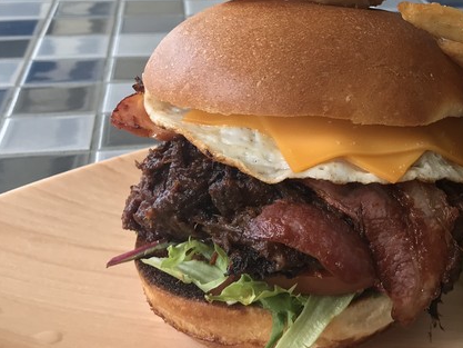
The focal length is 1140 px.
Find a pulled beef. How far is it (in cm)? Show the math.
Position in the image: (309, 222)
Endpoints: (132, 192), (462, 249)
Size in pixels = √((462 - 132)² + (249 - 192)²) = 335 px
Real size ≈ 11.1 cm
Distance = focal length · real size / size in pixels = 1140 · 11.1 / 335 = 37.8 cm
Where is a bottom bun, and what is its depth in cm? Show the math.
Position in the image: (252, 319)
Endpoints: (148, 301), (385, 328)
Size in pixels = √((385 - 148)² + (328 - 301)²) = 239 px
Real size ≈ 7.9 cm
Distance = focal length · real size / size in pixels = 1140 · 7.9 / 239 = 37.7 cm
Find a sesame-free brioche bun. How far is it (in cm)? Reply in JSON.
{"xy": [307, 65], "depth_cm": 36.8}
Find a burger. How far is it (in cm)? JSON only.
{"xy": [298, 178], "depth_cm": 38.2}
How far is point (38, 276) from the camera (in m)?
0.41
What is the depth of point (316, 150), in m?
0.37
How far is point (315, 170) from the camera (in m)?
0.37
